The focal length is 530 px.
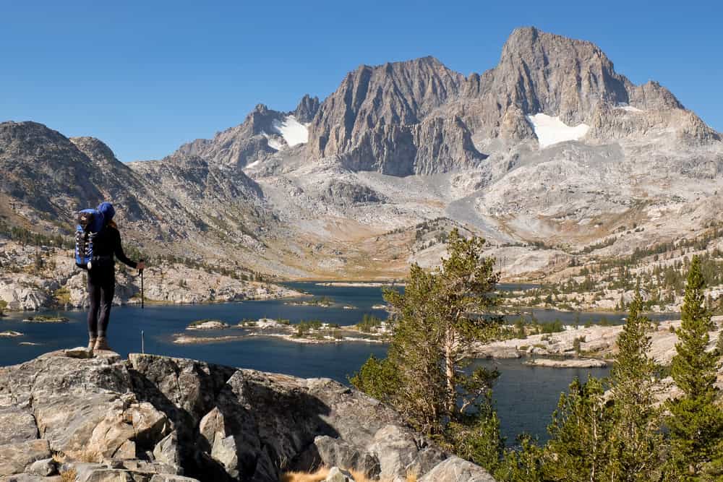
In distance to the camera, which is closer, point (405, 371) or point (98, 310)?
point (98, 310)

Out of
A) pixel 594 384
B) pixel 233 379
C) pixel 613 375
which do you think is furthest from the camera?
pixel 613 375

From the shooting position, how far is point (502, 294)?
35.4 meters

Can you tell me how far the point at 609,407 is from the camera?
3120 cm

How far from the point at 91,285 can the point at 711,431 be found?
145 feet

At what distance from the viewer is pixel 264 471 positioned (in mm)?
18812

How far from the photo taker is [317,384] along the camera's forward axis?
25.2m

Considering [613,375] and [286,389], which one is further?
[613,375]

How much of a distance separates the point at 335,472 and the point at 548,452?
18.2 meters

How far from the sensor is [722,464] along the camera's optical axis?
123 feet

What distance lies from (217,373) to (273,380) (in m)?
3.92

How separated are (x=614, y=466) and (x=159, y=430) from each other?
20.0m

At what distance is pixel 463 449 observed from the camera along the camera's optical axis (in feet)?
108

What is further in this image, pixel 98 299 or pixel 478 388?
pixel 478 388

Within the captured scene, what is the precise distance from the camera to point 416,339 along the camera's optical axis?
35.2m

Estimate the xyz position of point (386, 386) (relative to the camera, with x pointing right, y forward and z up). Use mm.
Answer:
(1907, 40344, -11163)

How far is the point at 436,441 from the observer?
32375 millimetres

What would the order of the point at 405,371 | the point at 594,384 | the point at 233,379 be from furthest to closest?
the point at 405,371, the point at 594,384, the point at 233,379

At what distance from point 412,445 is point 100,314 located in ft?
45.0

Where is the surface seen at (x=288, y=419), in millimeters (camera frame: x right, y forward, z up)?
(-3130, 22734, -7692)

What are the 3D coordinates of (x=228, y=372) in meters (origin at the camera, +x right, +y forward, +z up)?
(-5.35, 21.16, -5.27)

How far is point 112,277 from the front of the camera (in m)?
18.1

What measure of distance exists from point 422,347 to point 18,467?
984 inches
